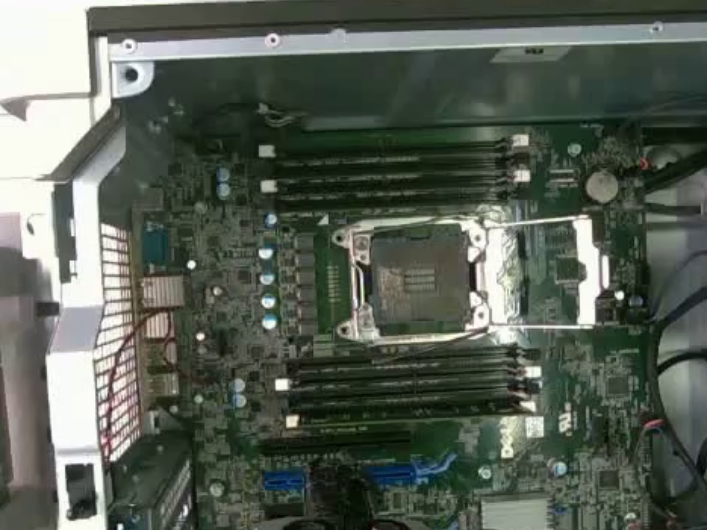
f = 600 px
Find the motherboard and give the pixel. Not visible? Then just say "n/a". (x=223, y=326)
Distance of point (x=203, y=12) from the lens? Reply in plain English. The z-distance from the camera to point (x=203, y=12) is 20.7 centimetres.
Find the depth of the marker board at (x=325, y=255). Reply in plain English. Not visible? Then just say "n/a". n/a
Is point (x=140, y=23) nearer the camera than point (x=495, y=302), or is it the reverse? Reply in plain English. Comparing how far point (x=140, y=23) and point (x=495, y=302) are from the camera, the nearer is point (x=140, y=23).
